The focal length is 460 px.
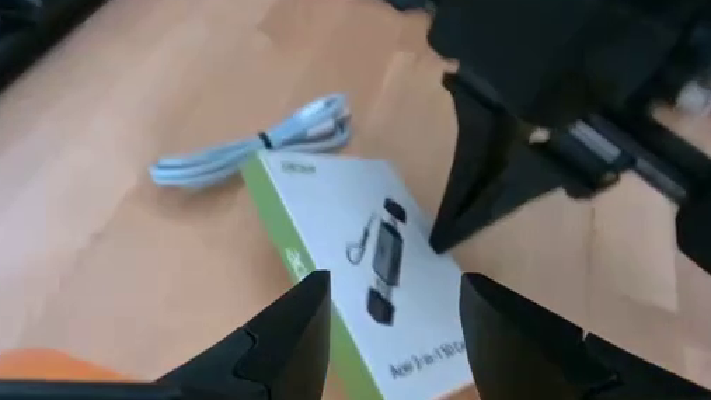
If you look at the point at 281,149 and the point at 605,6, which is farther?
the point at 281,149

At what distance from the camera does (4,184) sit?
213mm

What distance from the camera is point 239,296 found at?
20.1cm

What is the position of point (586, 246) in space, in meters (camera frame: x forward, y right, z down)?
(0.247, 0.125, 0.025)

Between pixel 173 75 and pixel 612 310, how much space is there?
276mm

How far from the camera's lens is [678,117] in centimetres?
32.2

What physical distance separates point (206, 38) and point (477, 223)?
0.694ft

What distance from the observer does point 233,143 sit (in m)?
0.232

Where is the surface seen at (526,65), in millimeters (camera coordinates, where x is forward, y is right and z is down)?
(116, 43, -34)

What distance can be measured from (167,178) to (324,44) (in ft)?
0.508

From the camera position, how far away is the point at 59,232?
20.5 cm

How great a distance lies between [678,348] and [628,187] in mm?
98

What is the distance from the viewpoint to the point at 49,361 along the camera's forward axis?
0.122 meters

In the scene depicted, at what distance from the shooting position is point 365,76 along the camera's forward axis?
0.980ft

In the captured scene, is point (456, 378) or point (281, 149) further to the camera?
point (281, 149)

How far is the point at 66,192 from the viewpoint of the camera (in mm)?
216

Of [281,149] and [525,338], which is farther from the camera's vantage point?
[281,149]
